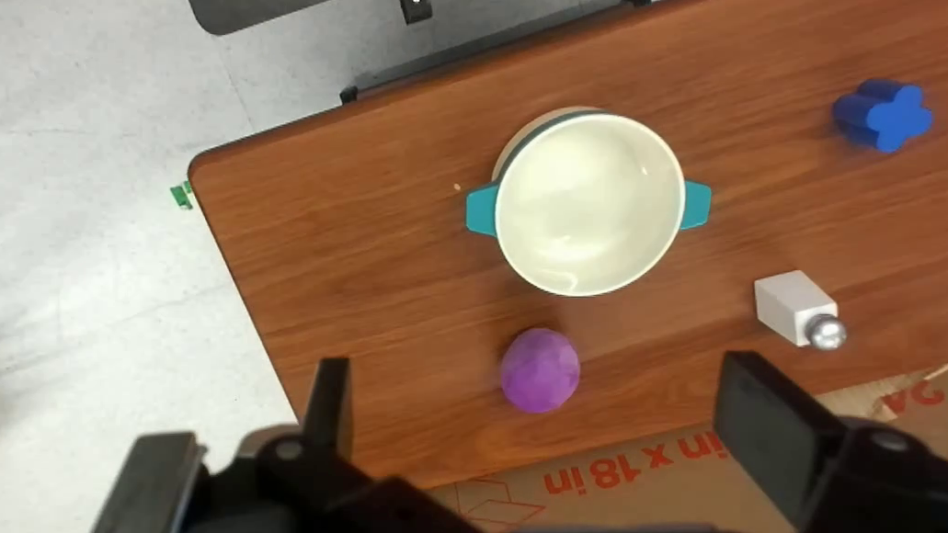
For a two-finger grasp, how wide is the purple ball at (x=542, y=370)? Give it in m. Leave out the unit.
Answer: 0.063
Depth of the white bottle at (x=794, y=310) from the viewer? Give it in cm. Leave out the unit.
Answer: 47.1
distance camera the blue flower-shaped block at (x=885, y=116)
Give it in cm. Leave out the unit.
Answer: 44.2
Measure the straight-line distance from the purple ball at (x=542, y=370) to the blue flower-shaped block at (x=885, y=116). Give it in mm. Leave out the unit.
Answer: 287
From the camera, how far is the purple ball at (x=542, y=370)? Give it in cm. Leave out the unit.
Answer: 53.3
